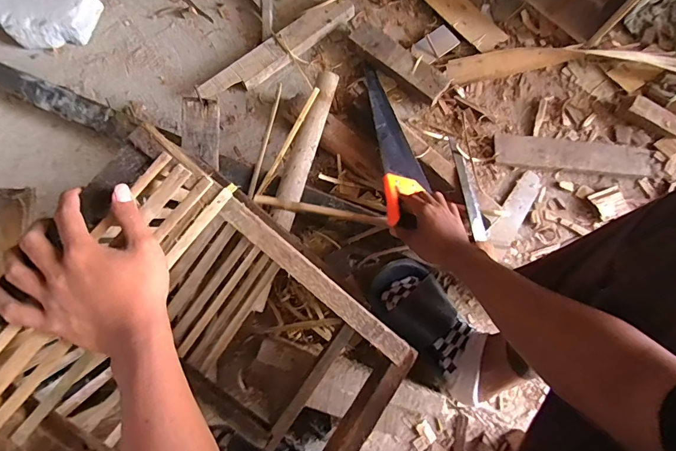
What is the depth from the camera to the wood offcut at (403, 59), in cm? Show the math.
Opposite edges: (352, 29), (442, 93)
Physical size across the line of sight ≈ 23.8 cm
Apparent size = √((442 − 352)² + (93 − 29)²) = 110 px
Focal length ≈ 400 px
Depth = focal length × physical size / apparent size = 400 × 23.8 / 110 = 86.5 cm
